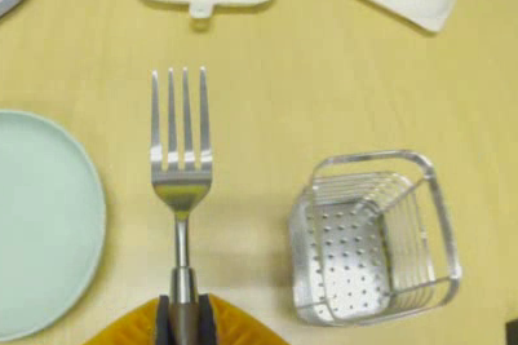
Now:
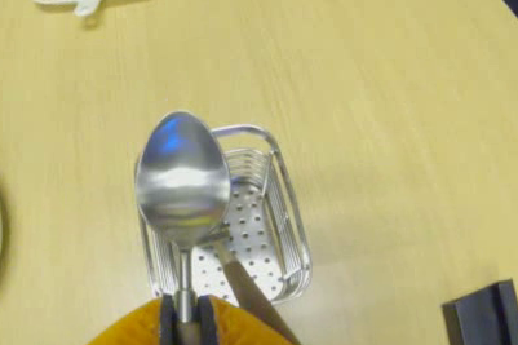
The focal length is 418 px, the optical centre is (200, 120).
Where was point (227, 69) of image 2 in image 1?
[339, 92]
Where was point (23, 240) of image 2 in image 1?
[123, 241]
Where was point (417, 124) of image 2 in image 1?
[496, 163]
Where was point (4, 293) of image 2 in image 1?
[97, 299]
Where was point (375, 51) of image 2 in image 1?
[465, 91]
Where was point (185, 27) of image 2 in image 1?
[297, 45]
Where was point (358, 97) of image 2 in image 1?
[451, 133]
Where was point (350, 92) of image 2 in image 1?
[445, 127]
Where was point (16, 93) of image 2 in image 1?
[119, 87]
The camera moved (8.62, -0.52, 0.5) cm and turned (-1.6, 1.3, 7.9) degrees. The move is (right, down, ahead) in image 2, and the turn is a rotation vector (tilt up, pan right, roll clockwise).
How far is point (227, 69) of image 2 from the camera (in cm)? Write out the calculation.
Same point in image 1: (339, 92)
Lens distortion: too large to triangulate
Depth by eye ≈ 35.1 cm
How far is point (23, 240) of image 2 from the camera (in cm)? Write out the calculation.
Same point in image 1: (123, 241)
Lens distortion: too large to triangulate
Depth by eye ≈ 28.5 cm
